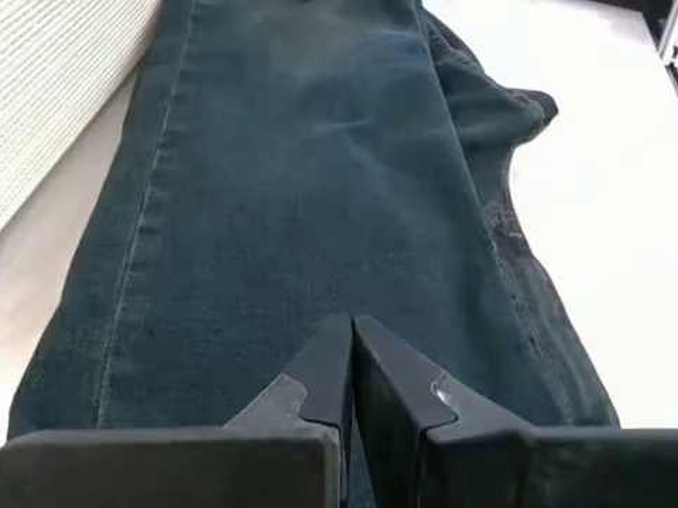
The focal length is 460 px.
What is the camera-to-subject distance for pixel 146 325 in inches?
7.93

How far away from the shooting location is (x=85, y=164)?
0.29m

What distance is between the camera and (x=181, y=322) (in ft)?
0.68

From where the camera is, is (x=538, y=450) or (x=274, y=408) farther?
(x=274, y=408)

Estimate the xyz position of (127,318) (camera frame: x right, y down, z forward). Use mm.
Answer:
(-96, 29, 201)

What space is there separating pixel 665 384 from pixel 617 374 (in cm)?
2.7

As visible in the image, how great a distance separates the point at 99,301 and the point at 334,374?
16.9 cm

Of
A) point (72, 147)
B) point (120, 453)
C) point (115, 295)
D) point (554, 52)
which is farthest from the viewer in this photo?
point (554, 52)

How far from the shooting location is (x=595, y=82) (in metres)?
0.47

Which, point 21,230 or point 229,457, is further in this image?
point 21,230

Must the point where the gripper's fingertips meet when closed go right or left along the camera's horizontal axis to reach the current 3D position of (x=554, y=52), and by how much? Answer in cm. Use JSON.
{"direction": "right", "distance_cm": 22.4}

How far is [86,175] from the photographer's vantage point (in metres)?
0.28

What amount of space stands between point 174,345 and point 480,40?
0.46 meters

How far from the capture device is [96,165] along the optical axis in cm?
29.0

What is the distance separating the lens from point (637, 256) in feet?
1.07

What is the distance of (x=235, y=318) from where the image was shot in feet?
0.70

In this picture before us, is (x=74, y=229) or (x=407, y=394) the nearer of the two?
(x=407, y=394)

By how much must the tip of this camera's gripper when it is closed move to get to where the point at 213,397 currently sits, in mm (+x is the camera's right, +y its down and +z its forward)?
(-56, 41, 81)

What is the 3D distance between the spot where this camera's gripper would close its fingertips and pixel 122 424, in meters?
0.12

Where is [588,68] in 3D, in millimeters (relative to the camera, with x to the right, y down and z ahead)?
(256, -191, 487)

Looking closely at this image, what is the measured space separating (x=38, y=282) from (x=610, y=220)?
37.8 centimetres

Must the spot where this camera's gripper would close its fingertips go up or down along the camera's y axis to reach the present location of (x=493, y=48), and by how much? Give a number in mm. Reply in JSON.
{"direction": "up", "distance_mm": 233}

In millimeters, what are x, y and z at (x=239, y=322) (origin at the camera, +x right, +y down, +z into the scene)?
(-47, 32, 212)

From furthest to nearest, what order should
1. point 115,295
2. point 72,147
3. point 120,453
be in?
point 72,147
point 115,295
point 120,453

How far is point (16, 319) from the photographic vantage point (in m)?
0.22
